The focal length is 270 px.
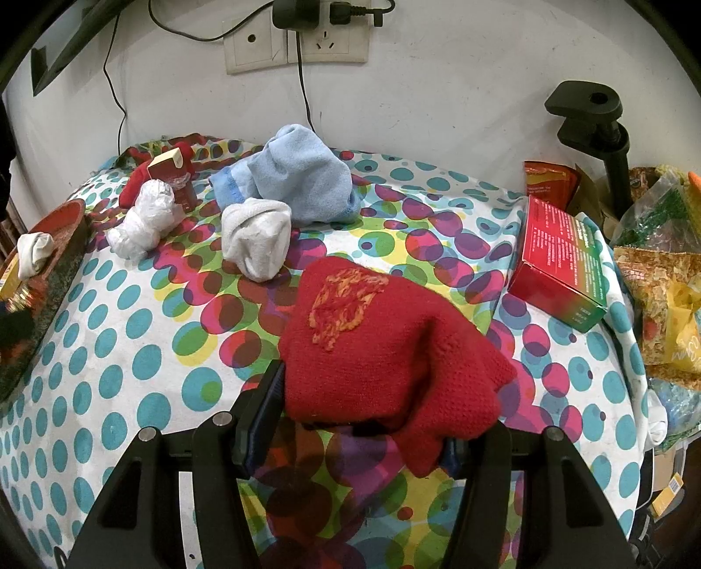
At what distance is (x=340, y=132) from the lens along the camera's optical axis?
0.27 m

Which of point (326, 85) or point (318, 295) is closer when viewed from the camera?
point (318, 295)

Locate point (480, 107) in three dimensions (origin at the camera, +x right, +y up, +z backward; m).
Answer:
(0.133, 0.194, -0.200)

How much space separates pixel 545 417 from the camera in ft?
0.34

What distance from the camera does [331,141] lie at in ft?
0.91

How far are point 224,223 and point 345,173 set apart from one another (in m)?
0.09

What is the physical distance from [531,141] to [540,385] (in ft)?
0.82

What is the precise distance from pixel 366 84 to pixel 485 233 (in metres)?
0.19

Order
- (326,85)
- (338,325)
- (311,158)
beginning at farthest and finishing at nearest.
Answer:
(326,85)
(311,158)
(338,325)

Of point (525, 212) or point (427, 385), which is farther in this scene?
point (525, 212)

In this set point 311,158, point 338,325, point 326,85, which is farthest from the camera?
point 326,85

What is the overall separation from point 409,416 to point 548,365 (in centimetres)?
10.7

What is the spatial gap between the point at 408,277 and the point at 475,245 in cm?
6.8

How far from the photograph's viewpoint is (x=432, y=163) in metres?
0.27

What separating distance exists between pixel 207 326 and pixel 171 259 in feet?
0.27

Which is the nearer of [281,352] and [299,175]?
[281,352]

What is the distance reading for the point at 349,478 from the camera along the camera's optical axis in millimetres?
95

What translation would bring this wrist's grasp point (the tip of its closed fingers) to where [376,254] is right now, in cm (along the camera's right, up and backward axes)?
(1.6, 6.5, -4.7)

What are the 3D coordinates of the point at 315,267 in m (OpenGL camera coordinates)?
(-0.014, 0.012, -0.109)

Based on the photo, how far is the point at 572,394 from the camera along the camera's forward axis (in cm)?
11.1

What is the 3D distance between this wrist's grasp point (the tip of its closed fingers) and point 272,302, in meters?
0.06

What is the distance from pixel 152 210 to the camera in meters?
0.16

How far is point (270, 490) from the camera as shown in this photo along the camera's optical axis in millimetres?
90

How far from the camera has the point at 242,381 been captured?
4.81 inches

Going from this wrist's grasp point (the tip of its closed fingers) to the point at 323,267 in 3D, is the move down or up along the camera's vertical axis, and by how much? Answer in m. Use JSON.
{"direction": "up", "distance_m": 0.048}

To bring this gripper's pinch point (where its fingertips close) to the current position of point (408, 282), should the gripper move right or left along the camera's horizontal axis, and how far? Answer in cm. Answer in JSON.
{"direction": "right", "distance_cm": 1.9}

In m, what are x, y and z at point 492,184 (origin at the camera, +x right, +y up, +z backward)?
(0.165, 0.131, -0.261)
